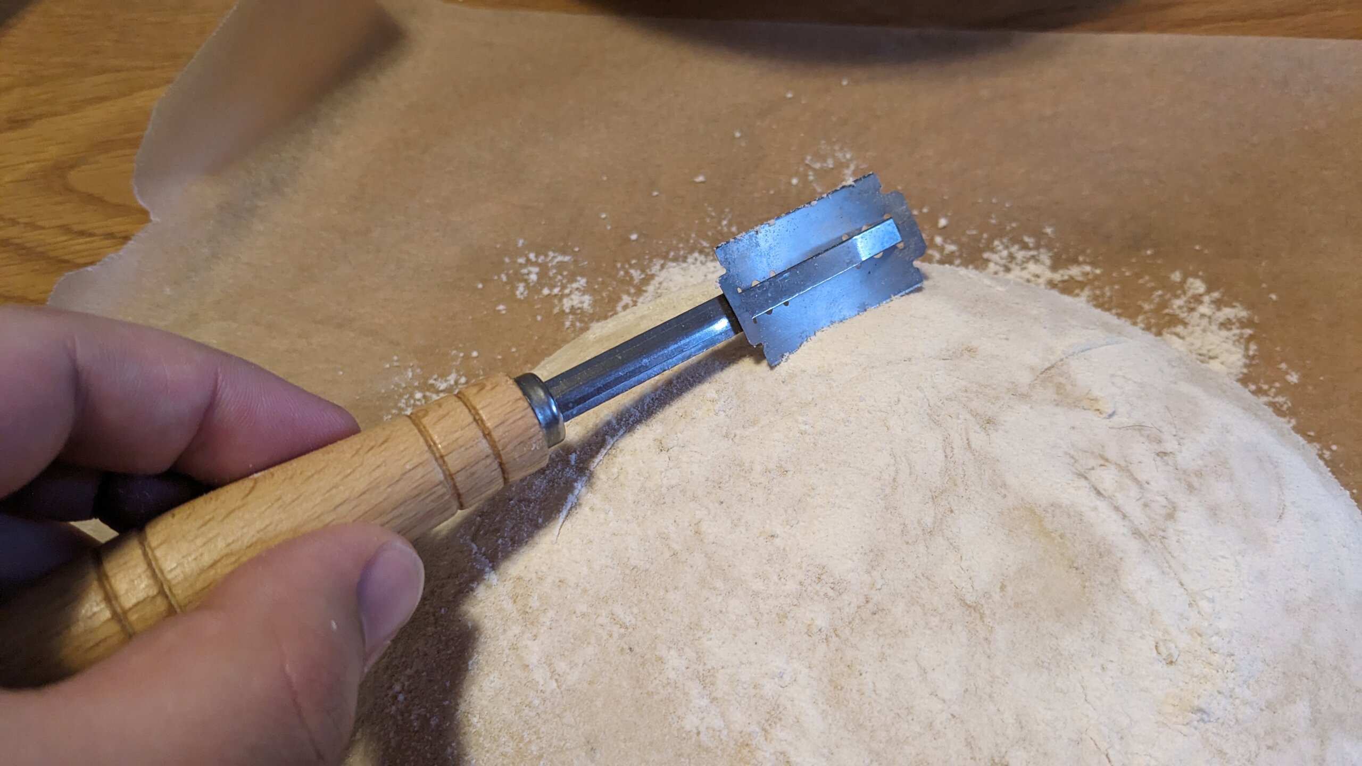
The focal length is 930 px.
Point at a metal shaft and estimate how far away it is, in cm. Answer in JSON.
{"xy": [643, 357], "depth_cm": 15.4}
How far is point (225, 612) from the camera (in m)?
0.109
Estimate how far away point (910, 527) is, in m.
0.142
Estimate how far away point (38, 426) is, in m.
0.124
